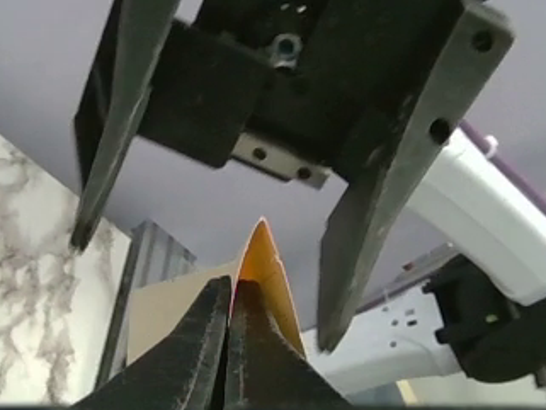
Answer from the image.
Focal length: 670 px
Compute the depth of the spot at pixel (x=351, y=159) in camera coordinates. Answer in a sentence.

The spot at pixel (x=351, y=159) is at a depth of 26.0 cm.

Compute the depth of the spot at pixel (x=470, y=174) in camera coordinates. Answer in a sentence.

The spot at pixel (x=470, y=174) is at a depth of 40.4 cm.

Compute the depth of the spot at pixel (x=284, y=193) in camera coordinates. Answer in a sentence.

The spot at pixel (x=284, y=193) is at a depth of 84.1 cm.

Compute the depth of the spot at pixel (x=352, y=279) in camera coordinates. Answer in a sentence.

The spot at pixel (x=352, y=279) is at a depth of 20.6 cm.

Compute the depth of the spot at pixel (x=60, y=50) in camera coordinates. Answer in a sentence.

The spot at pixel (x=60, y=50) is at a depth of 71.4 cm.

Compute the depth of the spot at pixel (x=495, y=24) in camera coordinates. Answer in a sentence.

The spot at pixel (x=495, y=24) is at a depth of 21.5 cm.

